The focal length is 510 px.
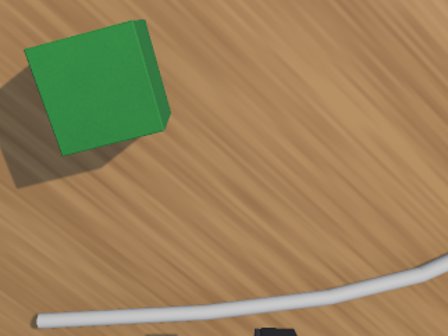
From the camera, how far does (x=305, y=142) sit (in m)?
0.160

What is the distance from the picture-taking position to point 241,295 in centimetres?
17.4

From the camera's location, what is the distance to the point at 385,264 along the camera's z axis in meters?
0.172

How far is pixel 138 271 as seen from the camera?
0.557ft

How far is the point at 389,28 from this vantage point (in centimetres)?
15.1

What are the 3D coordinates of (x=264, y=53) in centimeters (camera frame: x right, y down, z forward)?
(1.2, -3.3, 15.2)

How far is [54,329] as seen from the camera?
0.574 feet

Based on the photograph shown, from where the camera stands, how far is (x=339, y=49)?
0.500ft

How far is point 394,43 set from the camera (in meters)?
0.152

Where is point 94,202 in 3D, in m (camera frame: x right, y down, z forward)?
(-0.042, 0.011, 0.163)

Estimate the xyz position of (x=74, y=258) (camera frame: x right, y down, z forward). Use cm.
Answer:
(-5.0, 3.0, 16.8)

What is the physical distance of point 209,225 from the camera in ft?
0.545
